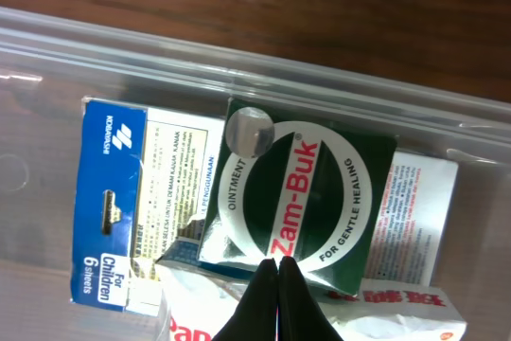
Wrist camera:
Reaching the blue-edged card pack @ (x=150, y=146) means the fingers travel 5.6 cm left, 2.4 cm up and 5.5 cm forward.
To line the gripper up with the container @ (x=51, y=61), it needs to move 12.1 cm left.
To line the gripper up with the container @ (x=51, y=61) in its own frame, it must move 5.6 cm up.
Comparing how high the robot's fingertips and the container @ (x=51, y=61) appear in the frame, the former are lower.
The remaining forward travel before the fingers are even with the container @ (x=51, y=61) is 9.8 cm.
